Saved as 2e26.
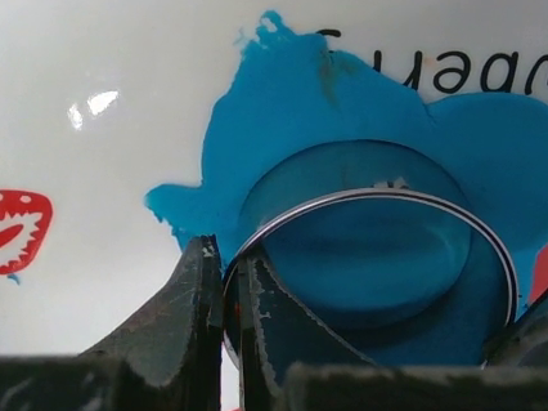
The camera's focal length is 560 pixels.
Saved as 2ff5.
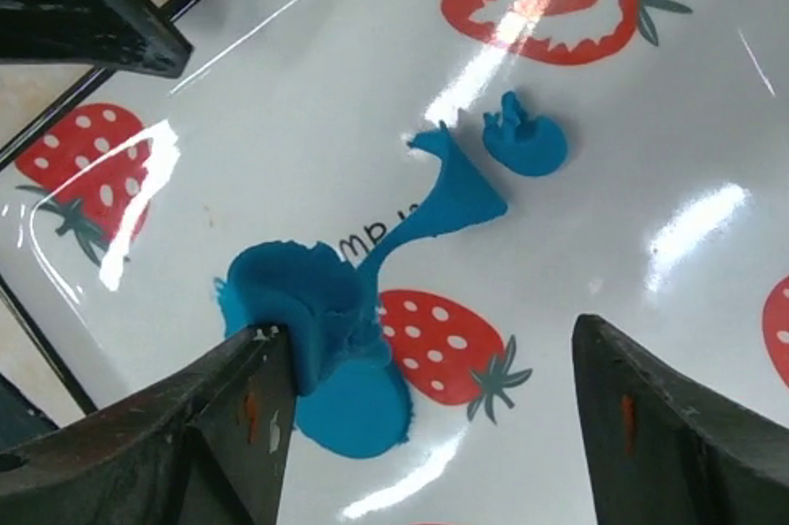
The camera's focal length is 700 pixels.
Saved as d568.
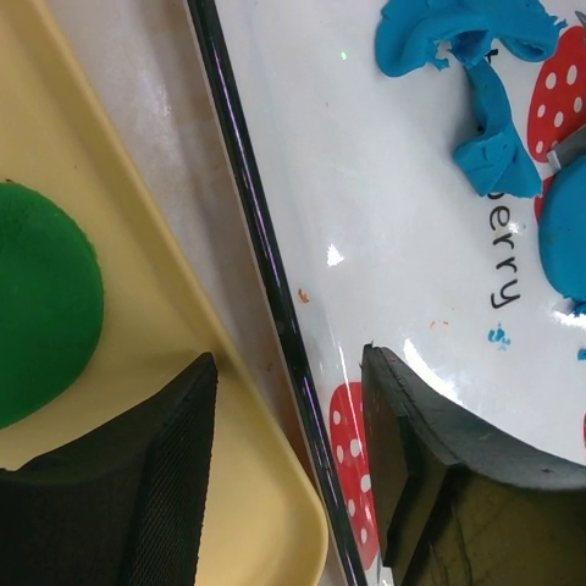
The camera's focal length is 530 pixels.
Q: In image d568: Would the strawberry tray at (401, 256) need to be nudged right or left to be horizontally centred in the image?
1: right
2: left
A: 2
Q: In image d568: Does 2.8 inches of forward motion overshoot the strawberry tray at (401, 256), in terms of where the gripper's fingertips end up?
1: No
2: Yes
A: 2
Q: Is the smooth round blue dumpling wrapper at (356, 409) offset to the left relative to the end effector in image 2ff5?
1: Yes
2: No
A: 1
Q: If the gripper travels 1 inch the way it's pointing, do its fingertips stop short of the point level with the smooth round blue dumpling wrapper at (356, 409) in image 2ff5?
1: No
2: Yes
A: 2
